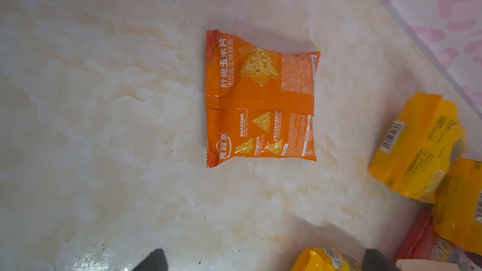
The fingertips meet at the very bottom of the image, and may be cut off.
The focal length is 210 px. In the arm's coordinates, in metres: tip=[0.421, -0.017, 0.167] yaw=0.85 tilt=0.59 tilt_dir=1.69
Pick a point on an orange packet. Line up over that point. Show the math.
Orange packet: pixel (260, 84)
Going straight down, the gripper lands at: (205, 185)
Error right in the image ≈ 0.051 m
Error up in the image ≈ 0.104 m
Image right, in the arm's axes = (cos(yaw), sin(yaw)) = (cos(0.85), sin(0.85)) = (0.660, 0.751)
Image up, in the arm's axes = (-sin(yaw), cos(yaw)) = (-0.751, 0.660)
Move = error right × image right + error up × image up = 0.051 × (0.660, 0.751) + 0.104 × (-0.751, 0.660) = (-0.044, 0.107) m
Target = tip + move = (0.421, -0.017) + (-0.044, 0.107) = (0.377, 0.090) m
Distance to move = √((-0.044)² + 0.107²) = 0.116 m
Lined up before the move (within 0.02 m)? 0.116 ≥ 0.02, so no
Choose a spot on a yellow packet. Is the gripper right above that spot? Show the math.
Yellow packet: pixel (423, 143)
Going straight down, the gripper lands at: (205, 185)
Error right in the image ≈ 0.272 m
Error up in the image ≈ 0.043 m
Image right, in the arm's axes = (cos(yaw), sin(yaw)) = (cos(0.85), sin(0.85)) = (0.660, 0.751)
Image up, in the arm's axes = (-sin(yaw), cos(yaw)) = (-0.751, 0.660)
Move = error right × image right + error up × image up = 0.272 × (0.660, 0.751) + 0.043 × (-0.751, 0.660) = (0.147, 0.233) m
Target = tip + move = (0.421, -0.017) + (0.147, 0.233) = (0.568, 0.216) m
Distance to move = √(0.147² + 0.233²) = 0.275 m
Lined up (within 0.02 m)? 0.275 ≥ 0.02, so no
